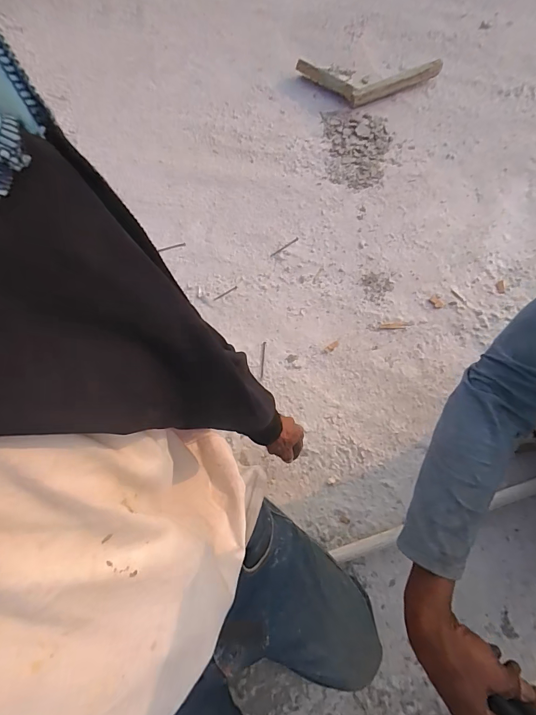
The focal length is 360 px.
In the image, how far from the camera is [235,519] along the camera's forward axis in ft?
1.310

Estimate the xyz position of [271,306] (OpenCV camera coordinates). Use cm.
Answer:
(1.0, -14.4, 101.6)

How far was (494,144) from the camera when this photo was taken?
124.0cm

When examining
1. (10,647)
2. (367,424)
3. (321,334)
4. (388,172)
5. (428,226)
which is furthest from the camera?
(388,172)

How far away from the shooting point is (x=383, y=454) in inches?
31.93

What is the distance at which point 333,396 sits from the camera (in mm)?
880

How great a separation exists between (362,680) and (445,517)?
0.365 meters

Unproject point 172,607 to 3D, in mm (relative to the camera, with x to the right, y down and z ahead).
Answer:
(-57, 150, 213)

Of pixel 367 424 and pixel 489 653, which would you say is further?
pixel 367 424

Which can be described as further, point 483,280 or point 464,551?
point 483,280

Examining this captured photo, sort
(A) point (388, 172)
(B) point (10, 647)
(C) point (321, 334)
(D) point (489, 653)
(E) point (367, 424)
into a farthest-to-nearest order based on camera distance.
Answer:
(A) point (388, 172)
(C) point (321, 334)
(E) point (367, 424)
(D) point (489, 653)
(B) point (10, 647)

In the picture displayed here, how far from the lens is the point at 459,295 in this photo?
98.0 centimetres

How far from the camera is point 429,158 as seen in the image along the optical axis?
48.77 inches

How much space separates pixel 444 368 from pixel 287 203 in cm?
72.5

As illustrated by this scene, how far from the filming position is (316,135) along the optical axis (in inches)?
53.26

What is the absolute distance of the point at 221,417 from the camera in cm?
28.1

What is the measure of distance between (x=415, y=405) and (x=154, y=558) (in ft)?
2.570

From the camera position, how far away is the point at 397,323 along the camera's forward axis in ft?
3.158

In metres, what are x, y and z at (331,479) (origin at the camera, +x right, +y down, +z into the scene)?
(0.142, 0.273, 0.795)

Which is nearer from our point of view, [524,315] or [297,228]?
[524,315]

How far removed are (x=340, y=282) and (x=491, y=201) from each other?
0.594m

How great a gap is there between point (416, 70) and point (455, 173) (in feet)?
1.804

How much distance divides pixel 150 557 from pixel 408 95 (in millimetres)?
1758
